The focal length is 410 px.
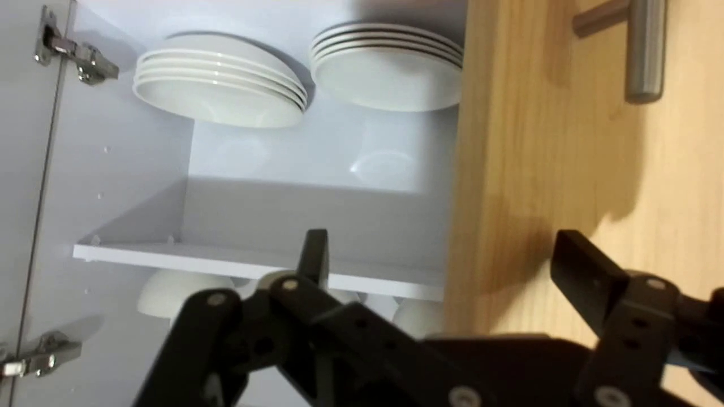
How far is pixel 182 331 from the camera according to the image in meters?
0.094

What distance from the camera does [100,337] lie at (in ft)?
1.827

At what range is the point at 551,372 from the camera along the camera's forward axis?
86 millimetres

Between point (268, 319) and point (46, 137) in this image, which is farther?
point (46, 137)

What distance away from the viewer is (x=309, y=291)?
0.112 metres

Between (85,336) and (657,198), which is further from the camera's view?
(85,336)

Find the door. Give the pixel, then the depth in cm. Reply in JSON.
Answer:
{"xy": [571, 147], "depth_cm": 17.1}

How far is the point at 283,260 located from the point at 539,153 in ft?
1.585

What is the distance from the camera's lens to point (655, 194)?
0.623ft

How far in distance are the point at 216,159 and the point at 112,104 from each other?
0.682 feet

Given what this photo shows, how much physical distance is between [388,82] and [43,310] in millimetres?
492

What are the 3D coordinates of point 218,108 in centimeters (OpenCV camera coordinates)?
(-22.0, -14.4, 62.3)

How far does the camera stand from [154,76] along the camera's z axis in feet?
1.654

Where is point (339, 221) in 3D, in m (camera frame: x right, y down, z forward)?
(-0.044, 0.029, 0.712)

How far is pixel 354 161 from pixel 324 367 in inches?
24.87

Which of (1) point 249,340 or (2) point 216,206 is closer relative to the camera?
(1) point 249,340

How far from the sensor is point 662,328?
0.091 metres

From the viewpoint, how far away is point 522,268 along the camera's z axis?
16.0cm
